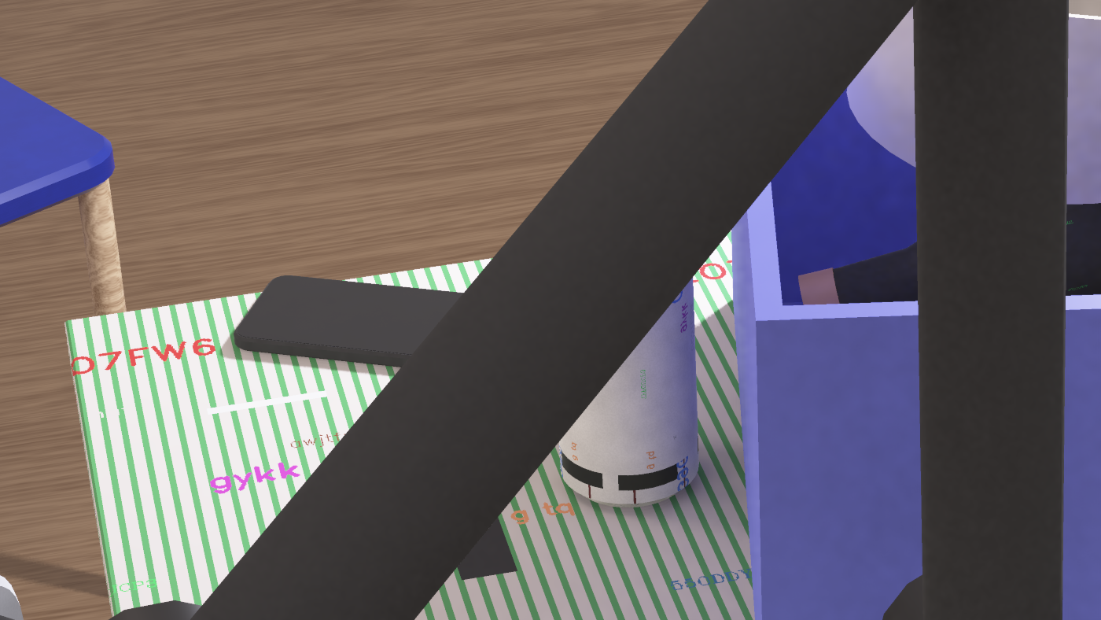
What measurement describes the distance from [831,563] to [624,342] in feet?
1.291

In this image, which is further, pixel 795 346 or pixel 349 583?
pixel 795 346

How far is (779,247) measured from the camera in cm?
169.7

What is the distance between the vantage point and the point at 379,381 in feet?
5.479

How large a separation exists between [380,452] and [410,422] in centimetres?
1.2

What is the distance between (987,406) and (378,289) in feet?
2.185

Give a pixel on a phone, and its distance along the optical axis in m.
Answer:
(342,319), 1.711 m

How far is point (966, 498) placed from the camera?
1.141 meters

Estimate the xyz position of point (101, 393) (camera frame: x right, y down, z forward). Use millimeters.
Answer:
(-232, 43, 1673)

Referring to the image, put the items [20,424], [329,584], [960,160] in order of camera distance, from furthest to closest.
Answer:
[20,424] → [960,160] → [329,584]

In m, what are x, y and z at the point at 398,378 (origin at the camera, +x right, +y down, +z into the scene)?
(-0.045, 0.020, 0.948)

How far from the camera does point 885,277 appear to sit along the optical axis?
1553mm

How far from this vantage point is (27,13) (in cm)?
410.7

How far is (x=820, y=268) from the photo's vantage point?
1.703 metres

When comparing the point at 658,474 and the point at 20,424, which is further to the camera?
the point at 20,424

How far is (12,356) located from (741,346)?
6.291 feet

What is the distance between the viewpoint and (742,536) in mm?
1531

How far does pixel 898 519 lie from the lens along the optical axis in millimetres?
1316
